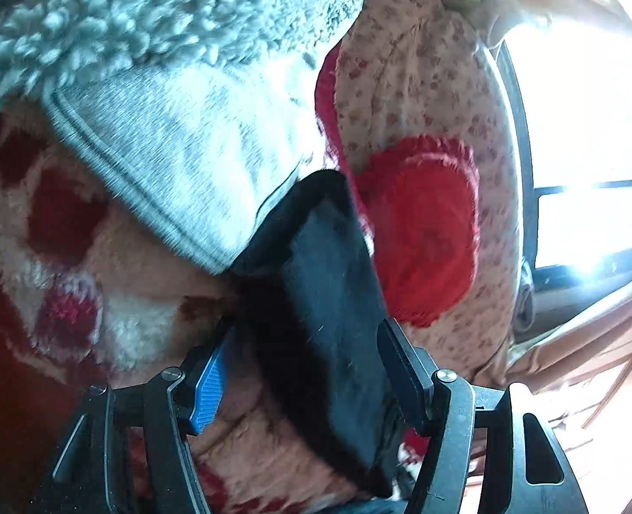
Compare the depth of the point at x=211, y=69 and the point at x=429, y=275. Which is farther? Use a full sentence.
As for the point at x=211, y=69 and the point at x=429, y=275, the farther away is the point at x=429, y=275.
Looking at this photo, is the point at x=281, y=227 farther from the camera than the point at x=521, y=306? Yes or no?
no
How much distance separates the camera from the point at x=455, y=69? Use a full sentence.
The distance between the lens and the point at x=455, y=69 is 48 centimetres.
